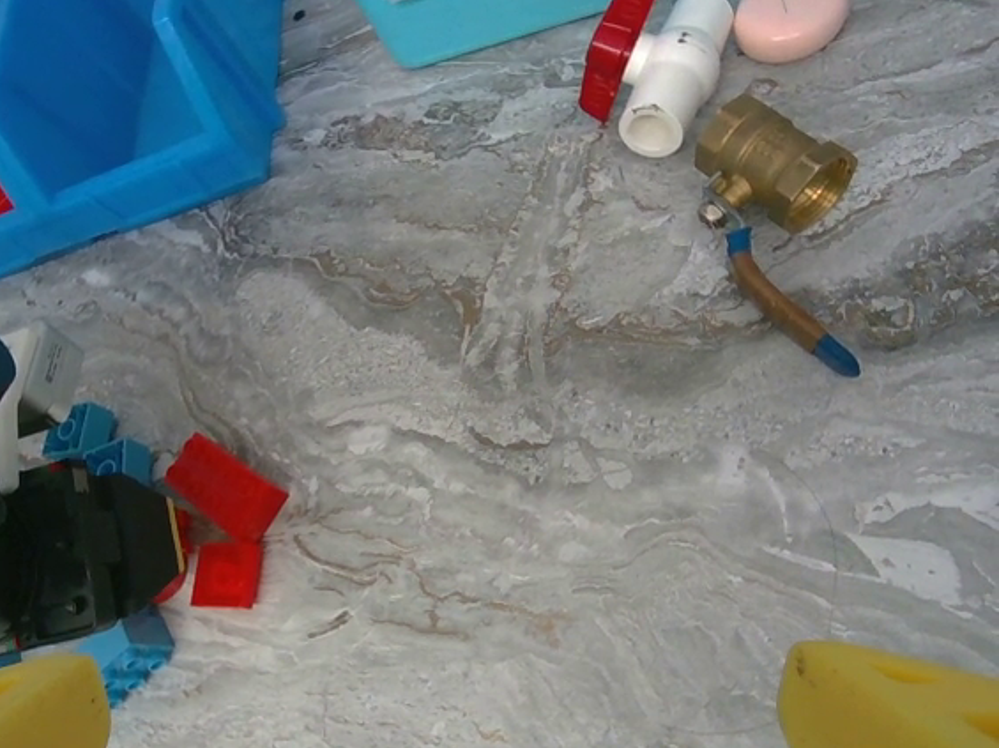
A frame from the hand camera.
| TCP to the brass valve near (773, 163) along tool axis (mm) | 231 |
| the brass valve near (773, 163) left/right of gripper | right |
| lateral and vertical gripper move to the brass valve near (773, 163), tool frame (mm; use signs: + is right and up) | [140, 47] |
